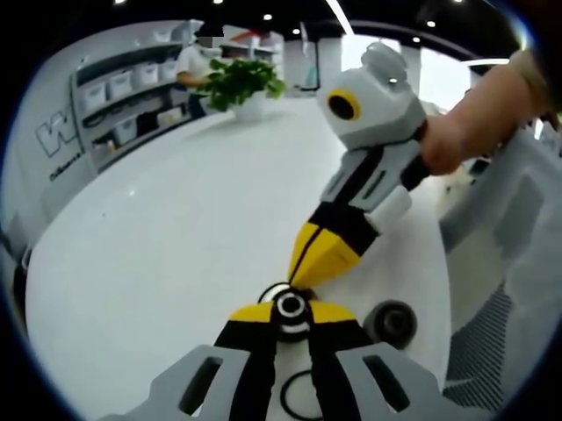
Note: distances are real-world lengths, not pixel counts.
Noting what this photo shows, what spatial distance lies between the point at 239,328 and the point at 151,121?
2.386 m

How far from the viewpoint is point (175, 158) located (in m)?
0.445

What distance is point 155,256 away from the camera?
18.3 cm

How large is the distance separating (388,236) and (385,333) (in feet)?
0.390

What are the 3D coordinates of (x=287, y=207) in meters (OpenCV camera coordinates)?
(0.000, -0.010, 0.238)

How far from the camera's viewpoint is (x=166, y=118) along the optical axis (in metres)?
1.720

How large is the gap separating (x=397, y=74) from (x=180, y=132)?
943 millimetres

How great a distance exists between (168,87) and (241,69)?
2.037 m

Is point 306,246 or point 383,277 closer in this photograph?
point 306,246

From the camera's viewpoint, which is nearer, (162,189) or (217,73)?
(162,189)

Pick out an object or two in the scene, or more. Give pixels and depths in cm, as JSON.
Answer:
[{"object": "dark wheel", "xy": [391, 322], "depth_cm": 10.1}]

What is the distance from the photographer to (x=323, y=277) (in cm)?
11.7

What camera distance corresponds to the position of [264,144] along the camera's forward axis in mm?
437

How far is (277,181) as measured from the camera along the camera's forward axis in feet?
0.950

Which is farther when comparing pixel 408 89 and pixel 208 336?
pixel 208 336

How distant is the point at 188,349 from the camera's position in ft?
0.350

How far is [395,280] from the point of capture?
0.147m

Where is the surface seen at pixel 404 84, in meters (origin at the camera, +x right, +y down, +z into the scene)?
(0.085, -0.095, 0.090)
